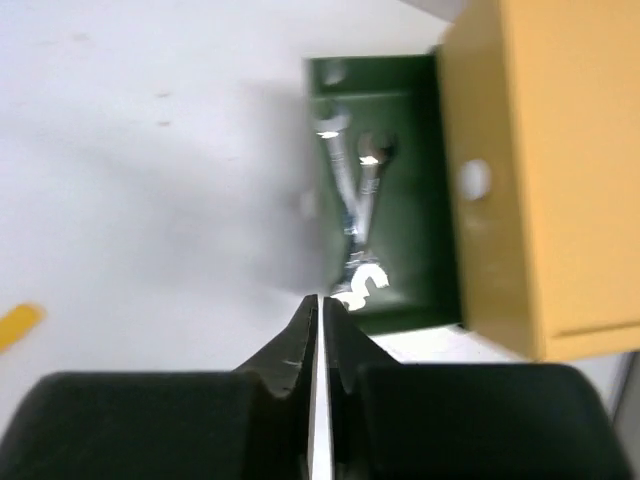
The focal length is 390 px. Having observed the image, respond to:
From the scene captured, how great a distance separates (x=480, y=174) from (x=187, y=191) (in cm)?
26.5

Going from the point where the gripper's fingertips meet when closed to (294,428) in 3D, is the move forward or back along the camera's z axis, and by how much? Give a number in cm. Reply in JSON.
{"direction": "back", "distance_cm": 9.5}

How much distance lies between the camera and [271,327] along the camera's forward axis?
37.6 cm

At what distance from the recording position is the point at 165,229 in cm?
36.4

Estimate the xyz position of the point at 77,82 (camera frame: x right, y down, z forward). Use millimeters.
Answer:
(-225, -146, 354)

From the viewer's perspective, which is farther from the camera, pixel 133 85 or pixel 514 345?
pixel 133 85

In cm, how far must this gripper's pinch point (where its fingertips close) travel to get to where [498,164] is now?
11.4

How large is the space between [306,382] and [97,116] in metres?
0.37

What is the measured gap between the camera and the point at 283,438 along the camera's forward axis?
54mm

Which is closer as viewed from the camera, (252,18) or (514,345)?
(514,345)

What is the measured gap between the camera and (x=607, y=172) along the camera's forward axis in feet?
0.59

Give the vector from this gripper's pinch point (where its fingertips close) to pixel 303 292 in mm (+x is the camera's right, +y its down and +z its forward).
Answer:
(-19, 25, 231)

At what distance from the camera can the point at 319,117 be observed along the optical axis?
1.010 feet

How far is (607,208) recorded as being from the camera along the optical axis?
0.18 m

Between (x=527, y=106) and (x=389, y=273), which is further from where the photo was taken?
(x=389, y=273)

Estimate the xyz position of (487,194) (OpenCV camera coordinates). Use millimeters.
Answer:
(84, -25, 203)

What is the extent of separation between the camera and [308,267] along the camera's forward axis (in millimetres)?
380

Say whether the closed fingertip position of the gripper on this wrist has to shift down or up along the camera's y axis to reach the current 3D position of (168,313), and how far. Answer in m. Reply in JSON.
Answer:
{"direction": "down", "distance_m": 0.042}

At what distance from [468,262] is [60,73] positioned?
38.3 centimetres

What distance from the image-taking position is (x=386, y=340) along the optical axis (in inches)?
15.42

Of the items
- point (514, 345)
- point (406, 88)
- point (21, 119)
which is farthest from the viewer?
point (21, 119)

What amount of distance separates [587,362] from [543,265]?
332mm

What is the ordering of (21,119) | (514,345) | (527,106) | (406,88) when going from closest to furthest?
(527,106)
(514,345)
(406,88)
(21,119)

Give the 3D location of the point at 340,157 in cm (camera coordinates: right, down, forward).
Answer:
(1.2, -6.7, 31.0)

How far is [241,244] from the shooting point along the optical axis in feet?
1.22

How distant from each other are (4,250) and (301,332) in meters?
0.37

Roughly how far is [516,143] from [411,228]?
0.15 m
